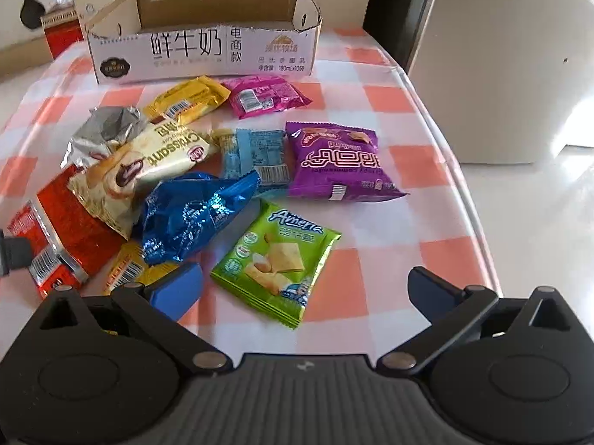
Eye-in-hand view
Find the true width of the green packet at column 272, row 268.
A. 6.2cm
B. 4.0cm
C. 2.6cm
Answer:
A. 6.2cm
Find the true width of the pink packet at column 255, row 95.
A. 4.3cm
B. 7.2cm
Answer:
B. 7.2cm
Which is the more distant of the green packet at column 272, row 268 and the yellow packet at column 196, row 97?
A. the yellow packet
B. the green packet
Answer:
A. the yellow packet
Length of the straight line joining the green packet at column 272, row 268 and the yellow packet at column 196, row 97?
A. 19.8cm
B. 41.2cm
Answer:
A. 19.8cm
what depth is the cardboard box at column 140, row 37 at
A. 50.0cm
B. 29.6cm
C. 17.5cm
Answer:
B. 29.6cm
